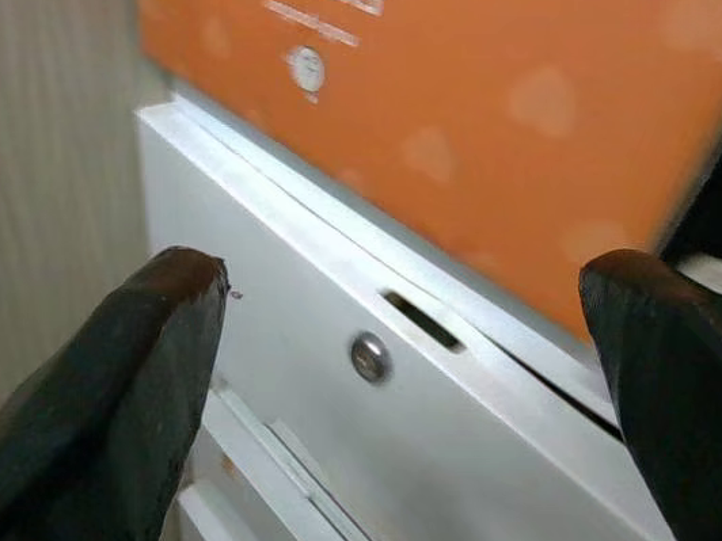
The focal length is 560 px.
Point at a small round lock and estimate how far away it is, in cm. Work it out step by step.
Pixel: (368, 357)
Endpoints: (351, 339), (388, 376)
Span in the image = √((388 - 351)² + (376 - 339)²) = 52 px
Actual span ≈ 2.0 cm
Depth = focal length · actual span / span in the image = 560 · 2.0 / 52 = 21.5 cm
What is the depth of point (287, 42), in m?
0.205
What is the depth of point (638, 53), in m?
0.124
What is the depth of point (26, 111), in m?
0.272
